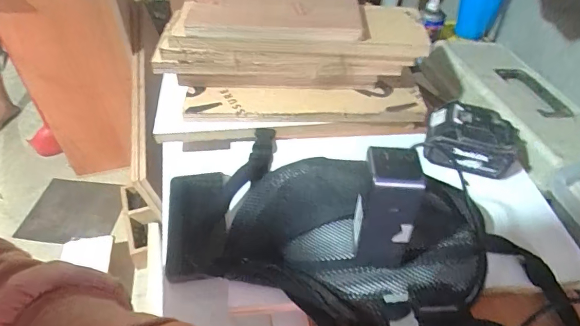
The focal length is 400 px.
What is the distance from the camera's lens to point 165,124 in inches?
24.59

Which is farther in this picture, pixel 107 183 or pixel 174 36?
pixel 107 183

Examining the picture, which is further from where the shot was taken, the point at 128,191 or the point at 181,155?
the point at 128,191

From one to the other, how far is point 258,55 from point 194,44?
96 millimetres

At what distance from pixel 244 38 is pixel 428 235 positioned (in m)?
0.368

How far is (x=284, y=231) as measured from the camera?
18.64 inches

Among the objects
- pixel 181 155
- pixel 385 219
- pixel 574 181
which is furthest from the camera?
pixel 181 155

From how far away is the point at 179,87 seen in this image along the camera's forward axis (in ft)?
2.138

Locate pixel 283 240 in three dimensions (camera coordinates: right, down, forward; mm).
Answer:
(-8, 90, 464)

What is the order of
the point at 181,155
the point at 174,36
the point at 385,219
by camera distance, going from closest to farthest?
the point at 385,219 < the point at 174,36 < the point at 181,155

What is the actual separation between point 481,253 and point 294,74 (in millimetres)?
361

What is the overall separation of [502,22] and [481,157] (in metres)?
0.524

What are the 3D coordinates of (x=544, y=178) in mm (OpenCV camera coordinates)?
(353, 21, 558)

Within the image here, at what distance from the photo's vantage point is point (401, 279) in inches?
16.82

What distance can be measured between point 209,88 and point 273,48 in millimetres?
132

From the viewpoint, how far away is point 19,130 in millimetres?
2282

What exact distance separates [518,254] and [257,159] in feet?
1.112

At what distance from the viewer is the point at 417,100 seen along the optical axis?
655 mm

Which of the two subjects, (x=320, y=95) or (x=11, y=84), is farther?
(x=11, y=84)

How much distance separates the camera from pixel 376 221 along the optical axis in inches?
15.60

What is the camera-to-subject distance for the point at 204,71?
2.056 ft

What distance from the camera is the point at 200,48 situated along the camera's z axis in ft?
1.962

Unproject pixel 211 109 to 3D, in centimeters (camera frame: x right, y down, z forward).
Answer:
(-12.1, -8.3, 62.3)
